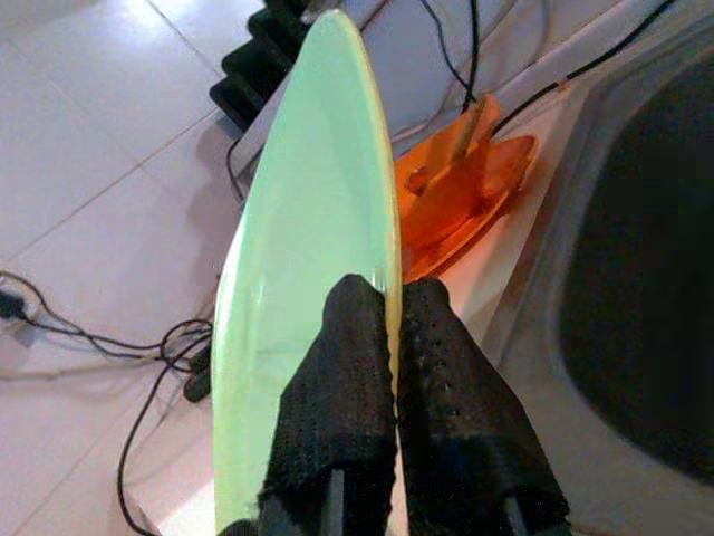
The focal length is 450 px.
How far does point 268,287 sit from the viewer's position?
218 mm

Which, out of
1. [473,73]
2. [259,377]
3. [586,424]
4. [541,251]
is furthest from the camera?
[473,73]

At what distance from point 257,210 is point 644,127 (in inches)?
11.71

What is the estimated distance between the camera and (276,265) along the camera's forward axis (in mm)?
215

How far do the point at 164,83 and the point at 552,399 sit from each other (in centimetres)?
92.0

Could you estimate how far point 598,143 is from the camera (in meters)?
0.34

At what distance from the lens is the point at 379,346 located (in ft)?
0.23

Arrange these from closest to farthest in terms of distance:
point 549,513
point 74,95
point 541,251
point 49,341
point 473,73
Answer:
point 549,513 < point 541,251 < point 473,73 < point 49,341 < point 74,95

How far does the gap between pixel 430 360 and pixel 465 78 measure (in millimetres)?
519

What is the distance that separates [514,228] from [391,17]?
32.6 centimetres

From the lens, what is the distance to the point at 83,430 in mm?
676

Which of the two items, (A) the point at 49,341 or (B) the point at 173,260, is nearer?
(A) the point at 49,341

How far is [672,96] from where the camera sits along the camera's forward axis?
1.090 ft

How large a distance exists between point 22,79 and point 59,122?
85 mm

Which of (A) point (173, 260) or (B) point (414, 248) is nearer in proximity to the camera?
(B) point (414, 248)

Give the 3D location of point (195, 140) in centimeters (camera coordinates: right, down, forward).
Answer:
(-31.6, -24.5, 88.1)

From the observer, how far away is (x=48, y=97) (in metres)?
0.76

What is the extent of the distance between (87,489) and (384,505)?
2.559ft

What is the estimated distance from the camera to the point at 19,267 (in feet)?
2.23

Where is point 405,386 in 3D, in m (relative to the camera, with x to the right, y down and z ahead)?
(0.008, 0.020, 0.073)

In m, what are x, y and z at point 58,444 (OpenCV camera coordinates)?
(-0.436, 0.264, 0.656)

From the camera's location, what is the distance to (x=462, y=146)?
347 mm

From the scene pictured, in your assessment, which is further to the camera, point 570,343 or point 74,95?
point 74,95
